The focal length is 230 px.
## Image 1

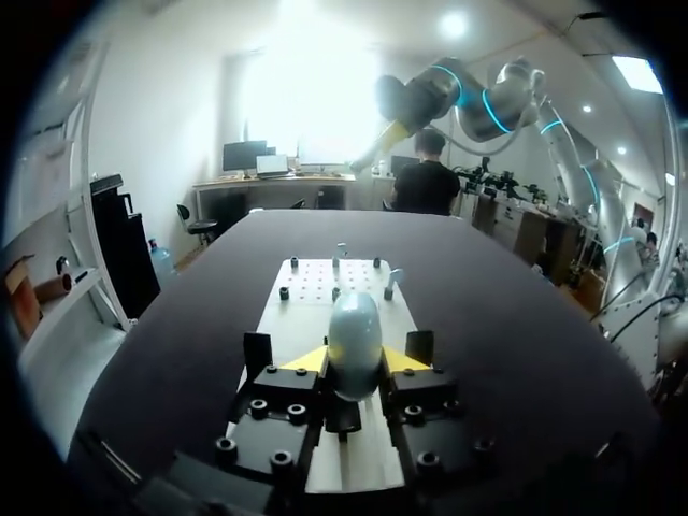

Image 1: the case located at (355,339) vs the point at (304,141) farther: The point at (304,141).
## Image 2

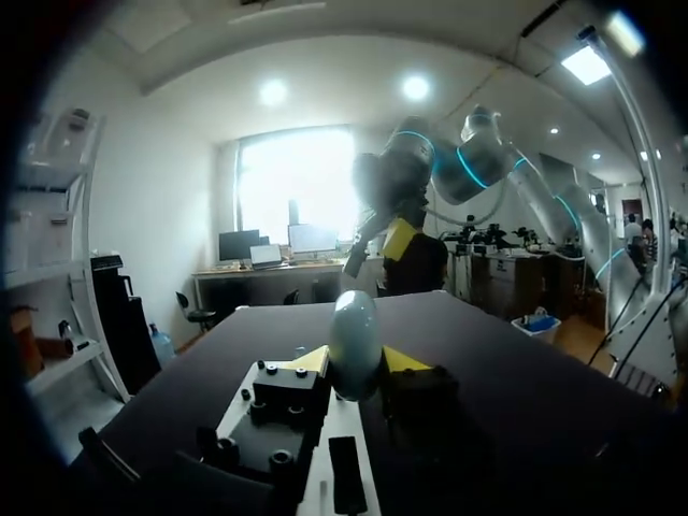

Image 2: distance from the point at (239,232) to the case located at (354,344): 2681 mm.
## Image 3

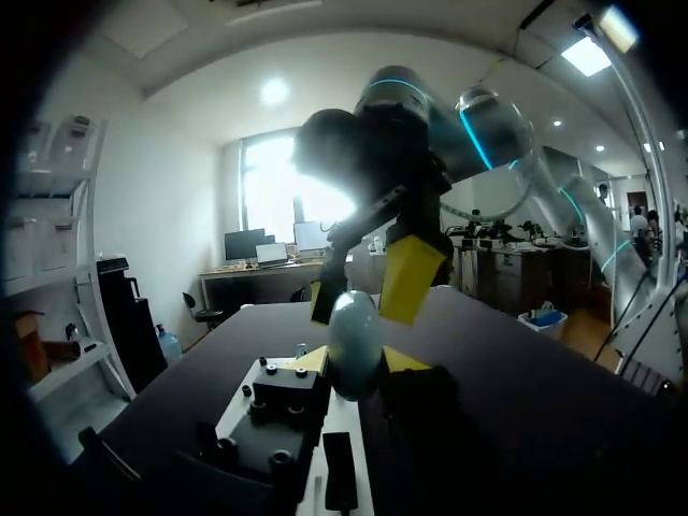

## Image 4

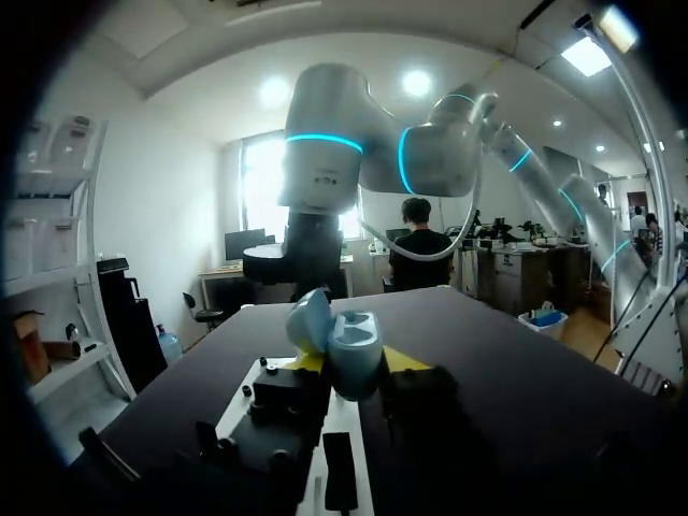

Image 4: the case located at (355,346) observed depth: 97 mm.
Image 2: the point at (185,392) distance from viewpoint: 216 mm.
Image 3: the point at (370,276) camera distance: 2522 mm.
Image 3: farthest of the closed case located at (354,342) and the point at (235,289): The point at (235,289).
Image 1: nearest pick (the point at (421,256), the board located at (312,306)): The board located at (312,306).
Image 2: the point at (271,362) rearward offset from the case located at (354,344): 245 mm.
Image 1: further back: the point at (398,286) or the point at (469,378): The point at (398,286).
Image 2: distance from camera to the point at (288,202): 2717 mm.
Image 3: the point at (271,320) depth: 535 mm.
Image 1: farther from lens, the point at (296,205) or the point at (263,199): The point at (263,199).
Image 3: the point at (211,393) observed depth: 228 mm.
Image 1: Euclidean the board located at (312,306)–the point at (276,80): 3072 mm.
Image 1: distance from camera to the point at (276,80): 2013 mm.
